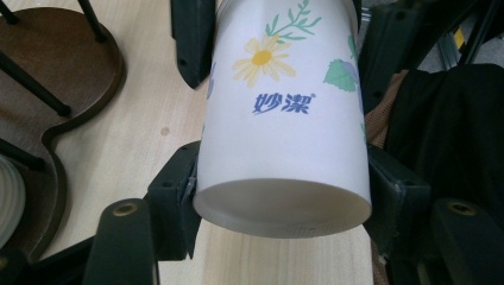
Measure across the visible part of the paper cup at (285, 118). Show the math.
True span ≈ 4.2 cm
Edge pixels: (206, 118), (363, 118)
Apparent span = 363 - 206 = 157 px
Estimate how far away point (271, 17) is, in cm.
7.4
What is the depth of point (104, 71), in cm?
18.3
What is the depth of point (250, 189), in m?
0.059
